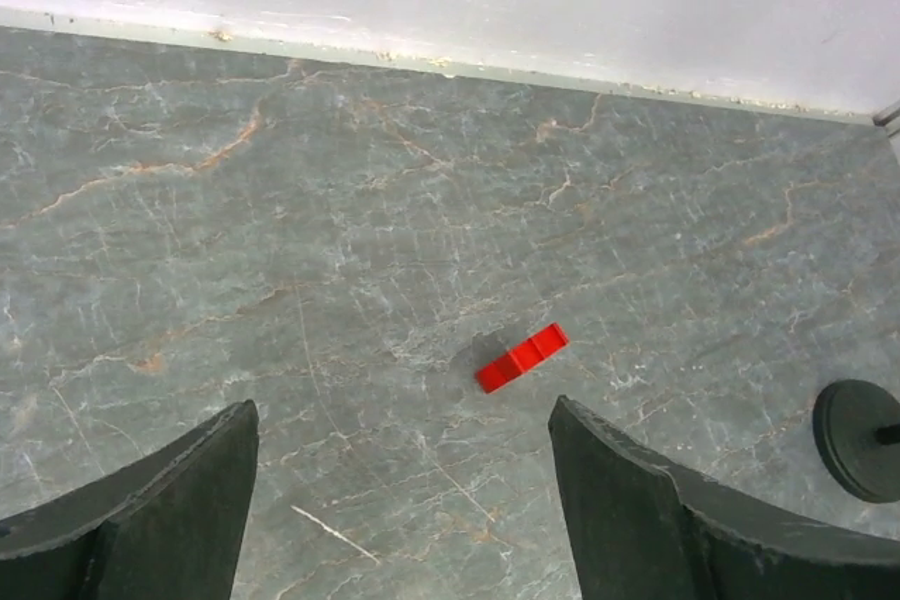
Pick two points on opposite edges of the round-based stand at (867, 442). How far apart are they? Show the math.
Real size ≈ 11.2 cm
Opposite edges: (841, 381), (892, 500)
Size in the image = sqrt((892 - 841)^2 + (500 - 381)^2) = 129 px
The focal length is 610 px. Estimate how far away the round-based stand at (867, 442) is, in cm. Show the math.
Distance = focal length * real size / size in the image = 610 * 11.2 / 129 = 53.0 cm
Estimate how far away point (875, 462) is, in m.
0.55
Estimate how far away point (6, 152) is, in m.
0.42
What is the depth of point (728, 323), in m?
0.57
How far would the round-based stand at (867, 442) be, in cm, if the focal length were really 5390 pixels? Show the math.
Distance = focal length * real size / size in the image = 5390 * 11.2 / 129 = 468.0 cm
